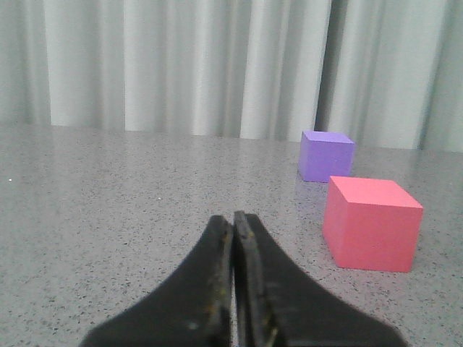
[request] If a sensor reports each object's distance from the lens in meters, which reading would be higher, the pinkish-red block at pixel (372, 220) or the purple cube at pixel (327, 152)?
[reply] the purple cube
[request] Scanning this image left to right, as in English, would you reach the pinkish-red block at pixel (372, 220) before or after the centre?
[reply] after
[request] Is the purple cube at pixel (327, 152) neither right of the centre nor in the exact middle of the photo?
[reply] no
